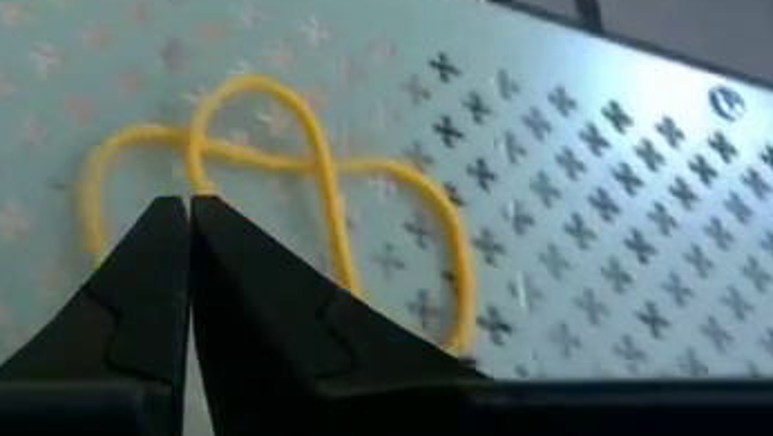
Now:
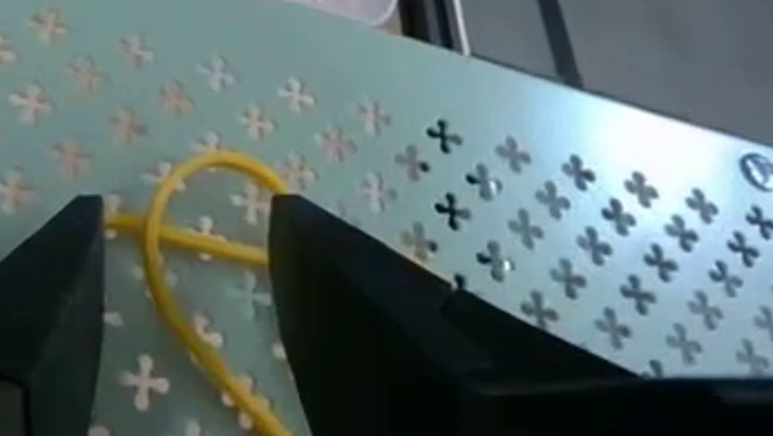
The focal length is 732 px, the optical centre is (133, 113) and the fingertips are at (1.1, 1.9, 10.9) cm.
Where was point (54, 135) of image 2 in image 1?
[112, 62]
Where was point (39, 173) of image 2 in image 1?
[100, 94]
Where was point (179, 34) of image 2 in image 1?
out of view
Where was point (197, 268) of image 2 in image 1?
[231, 171]
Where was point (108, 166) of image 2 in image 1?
[157, 88]
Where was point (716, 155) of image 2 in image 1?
[688, 88]
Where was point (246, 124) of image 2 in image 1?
[272, 54]
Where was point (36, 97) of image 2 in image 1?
[96, 29]
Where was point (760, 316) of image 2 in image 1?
[711, 226]
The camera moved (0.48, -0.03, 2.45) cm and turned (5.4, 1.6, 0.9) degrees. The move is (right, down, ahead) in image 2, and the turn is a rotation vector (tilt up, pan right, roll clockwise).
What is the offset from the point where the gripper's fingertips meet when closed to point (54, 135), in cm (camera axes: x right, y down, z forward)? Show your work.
In image 1: (112, 62)
Lens distortion: small
With the camera's turn undone = (112, 62) rotated by (-5.4, -1.6, -0.9) degrees = (91, 132)
Parallax in x = 91 - 54 = 37 px
Pixels from centre = 91 - 133 = -42 px
Depth = (focal length * move right - pixels from centre * move ahead) / parallax = (732 * 0.48 - (-42) * 2.45) / 37 = (351.36 - (-102.9)) / 37 = 454.26 / 37 = 12.3 cm
Right of the camera = (x - centre x) * depth / focal length = (54 - 133) * 12.3 / 732 = -1.3 cm
Down from the camera = (y - centre y) * depth / focal length = (135 - 113) * 12.3 / 732 = 0.4 cm
From the fingertips = (right, down, depth) - fingertips = (-1.3, 0.4, 12.3) - (1.1, 1.9, 10.9) = (-2.4, -1.5, 1.4) cm
Between the fingers? no
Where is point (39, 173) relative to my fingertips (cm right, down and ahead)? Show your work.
In image 1: (100, 94)
Lens distortion: small
With the camera's turn undone = (100, 94) rotated by (-5.4, -1.6, -0.9) degrees = (80, 164)
Parallax in x = 80 - 39 = 41 px
Pixels from centre = 80 - 133 = -53 px
Depth = (focal length * move right - pixels from centre * move ahead) / parallax = (732 * 0.48 - (-53) * 2.45) / 41 = (351.36 - (-129.85)) / 41 = 481.21 / 41 = 11.7 cm
Right of the camera = (x - centre x) * depth / focal length = (39 - 133) * 11.7 / 732 = -1.5 cm
Down from the camera = (y - centre y) * depth / focal length = (173 - 113) * 11.7 / 732 = 1.0 cm
From the fingertips = (right, down, depth) - fingertips = (-1.5, 1.0, 11.7) - (1.1, 1.9, 10.9) = (-2.6, -0.9, 0.8) cm
Between the fingers? maybe
